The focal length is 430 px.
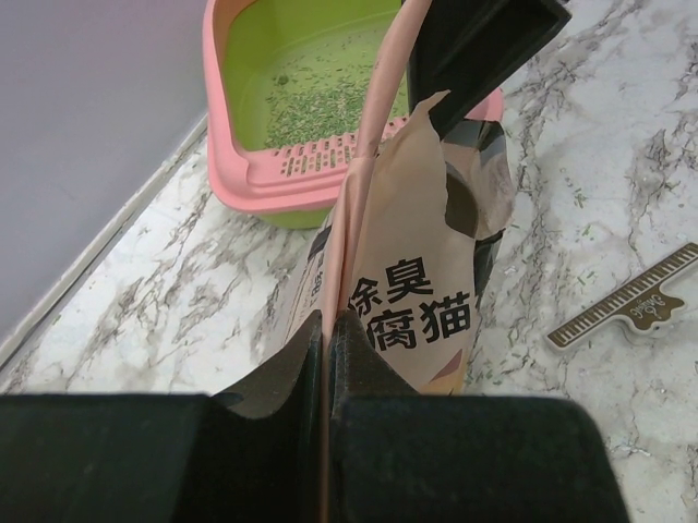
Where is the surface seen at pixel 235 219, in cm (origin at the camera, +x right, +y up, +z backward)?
(-13.5, 5.5, -48.9)

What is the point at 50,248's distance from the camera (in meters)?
0.501

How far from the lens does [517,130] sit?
1.469 ft

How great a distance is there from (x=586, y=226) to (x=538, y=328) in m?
0.108

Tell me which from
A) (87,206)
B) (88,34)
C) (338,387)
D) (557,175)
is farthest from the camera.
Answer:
(87,206)

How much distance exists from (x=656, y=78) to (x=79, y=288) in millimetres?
676

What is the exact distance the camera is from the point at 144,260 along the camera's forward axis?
49.6 centimetres

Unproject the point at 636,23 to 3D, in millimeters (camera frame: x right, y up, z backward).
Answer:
(318, 274, -474)

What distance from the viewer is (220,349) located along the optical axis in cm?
41.6

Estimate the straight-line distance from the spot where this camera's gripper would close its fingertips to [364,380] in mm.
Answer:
66

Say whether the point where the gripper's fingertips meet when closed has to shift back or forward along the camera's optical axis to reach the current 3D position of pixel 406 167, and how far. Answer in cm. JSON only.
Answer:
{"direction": "forward", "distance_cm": 3.2}

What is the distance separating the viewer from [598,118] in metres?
0.430

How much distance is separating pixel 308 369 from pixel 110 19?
1.755 feet

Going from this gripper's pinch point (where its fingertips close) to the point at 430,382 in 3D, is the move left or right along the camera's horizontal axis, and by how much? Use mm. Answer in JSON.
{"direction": "right", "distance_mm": 49}

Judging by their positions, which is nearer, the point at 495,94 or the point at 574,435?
the point at 574,435

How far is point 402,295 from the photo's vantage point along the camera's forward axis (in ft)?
0.678

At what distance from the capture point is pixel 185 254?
1.588 feet

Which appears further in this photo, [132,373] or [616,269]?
[132,373]

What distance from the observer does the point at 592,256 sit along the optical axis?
36.7cm

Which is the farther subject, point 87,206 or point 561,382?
point 87,206

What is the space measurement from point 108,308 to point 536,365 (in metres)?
0.444

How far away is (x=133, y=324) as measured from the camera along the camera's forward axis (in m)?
0.458

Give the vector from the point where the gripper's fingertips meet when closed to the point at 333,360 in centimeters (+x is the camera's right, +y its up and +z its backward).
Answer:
(0.3, -0.3, 4.9)

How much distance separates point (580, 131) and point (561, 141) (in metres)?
0.022

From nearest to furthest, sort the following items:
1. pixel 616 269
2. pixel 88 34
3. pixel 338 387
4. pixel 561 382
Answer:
pixel 338 387 → pixel 561 382 → pixel 616 269 → pixel 88 34

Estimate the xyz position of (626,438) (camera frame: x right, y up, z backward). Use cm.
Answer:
(19.5, -12.2, -30.1)

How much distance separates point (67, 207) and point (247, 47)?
0.299 metres
